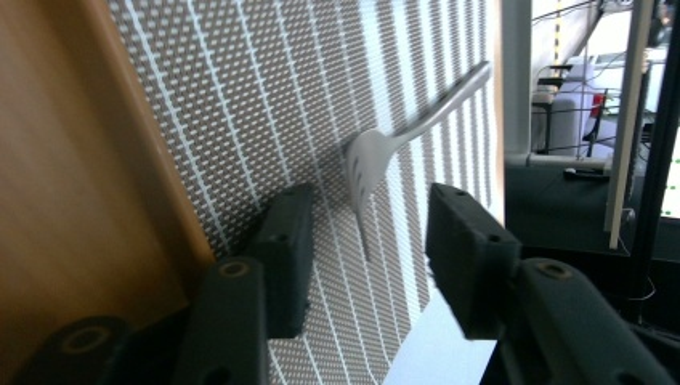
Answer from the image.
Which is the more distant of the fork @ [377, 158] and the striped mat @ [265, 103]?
fork
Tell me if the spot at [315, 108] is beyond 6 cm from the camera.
Yes
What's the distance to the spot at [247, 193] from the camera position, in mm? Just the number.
87
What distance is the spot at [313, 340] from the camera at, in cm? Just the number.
11.9
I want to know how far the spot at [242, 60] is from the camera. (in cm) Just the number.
8.4
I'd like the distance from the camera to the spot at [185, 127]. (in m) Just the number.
0.076
